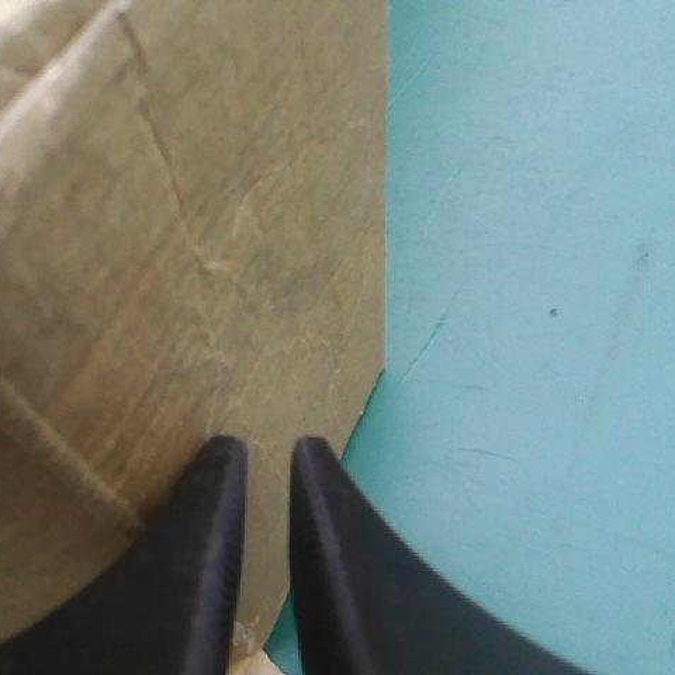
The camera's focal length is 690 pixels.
the box at pixel (267, 267) in-plane fingertip correction	0 centimeters to the right, then 4 centimeters up
camera depth of the box at pixel (267, 267)	12 centimeters
